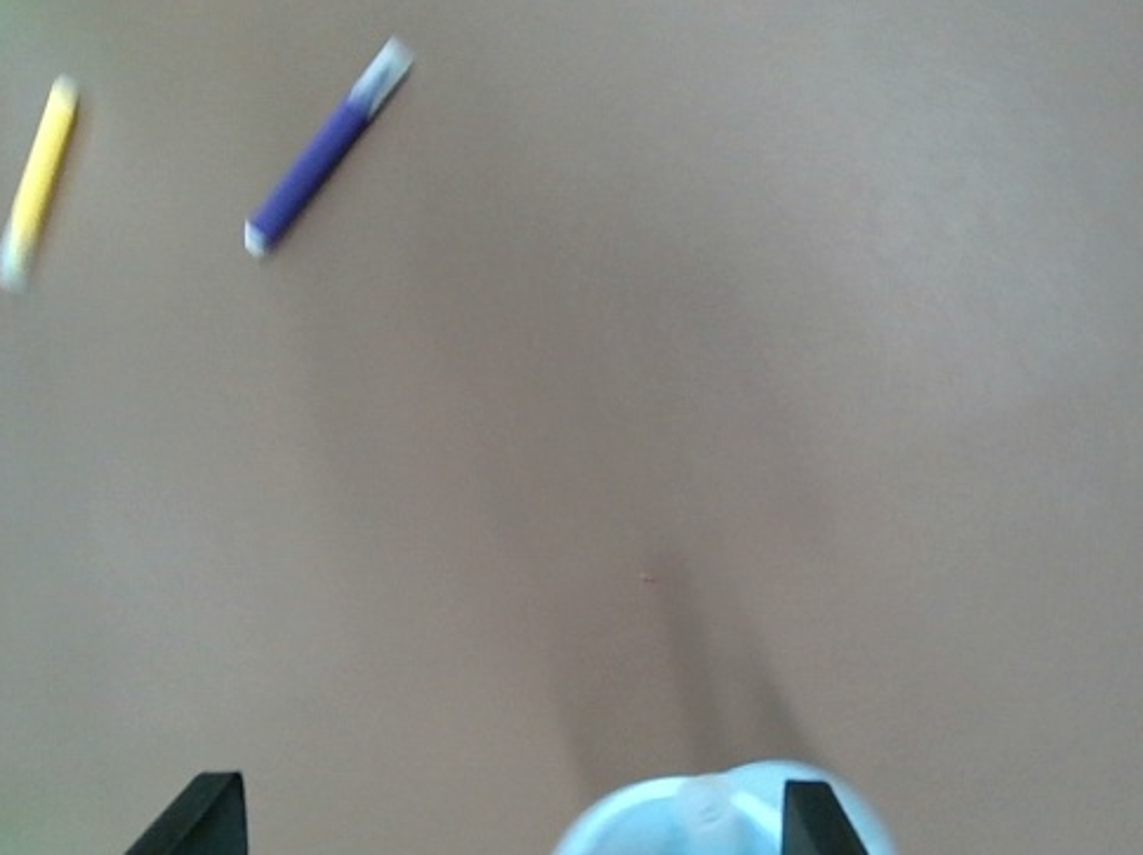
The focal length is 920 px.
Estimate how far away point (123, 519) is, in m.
0.52
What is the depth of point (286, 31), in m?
0.53
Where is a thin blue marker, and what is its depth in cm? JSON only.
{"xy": [375, 85], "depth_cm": 47.8}
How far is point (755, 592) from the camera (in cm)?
35.1
